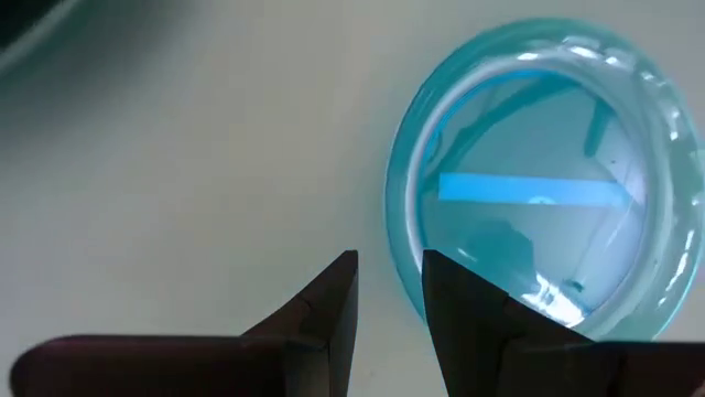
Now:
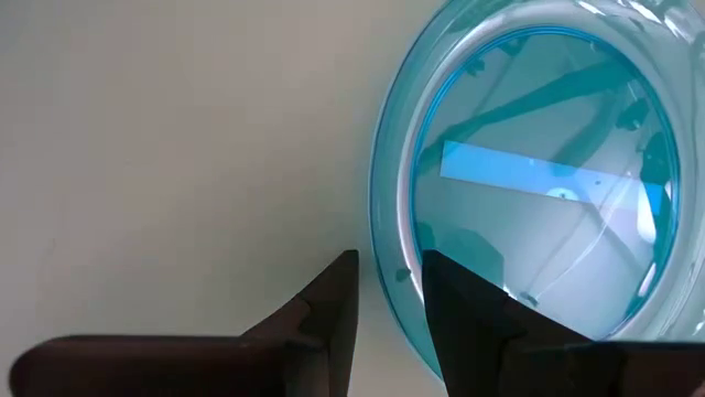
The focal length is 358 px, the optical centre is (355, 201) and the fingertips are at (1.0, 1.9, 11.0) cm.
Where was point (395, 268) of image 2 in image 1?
[408, 265]
